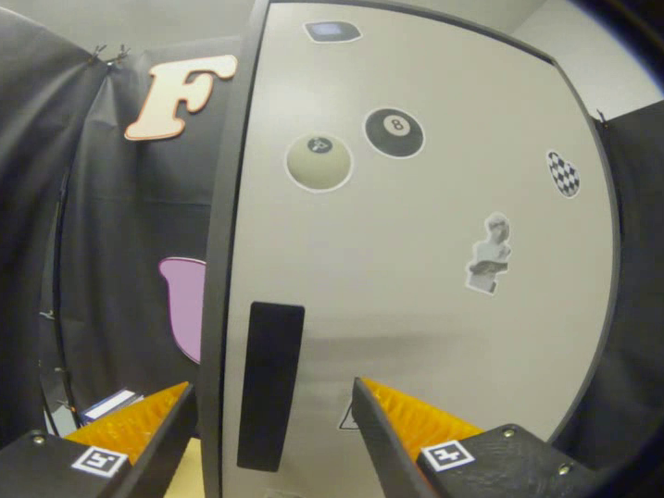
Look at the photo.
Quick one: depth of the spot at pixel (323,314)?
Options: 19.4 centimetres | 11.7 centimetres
19.4 centimetres

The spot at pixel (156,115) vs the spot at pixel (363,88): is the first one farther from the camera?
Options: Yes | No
Yes

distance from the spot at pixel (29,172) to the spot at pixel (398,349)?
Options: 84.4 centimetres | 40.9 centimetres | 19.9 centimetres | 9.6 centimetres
84.4 centimetres

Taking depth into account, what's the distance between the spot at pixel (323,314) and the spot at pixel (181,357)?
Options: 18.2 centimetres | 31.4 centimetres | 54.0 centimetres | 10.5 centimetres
54.0 centimetres

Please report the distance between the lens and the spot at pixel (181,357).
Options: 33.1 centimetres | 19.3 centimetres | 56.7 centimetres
56.7 centimetres

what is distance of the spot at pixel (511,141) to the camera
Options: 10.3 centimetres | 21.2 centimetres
21.2 centimetres

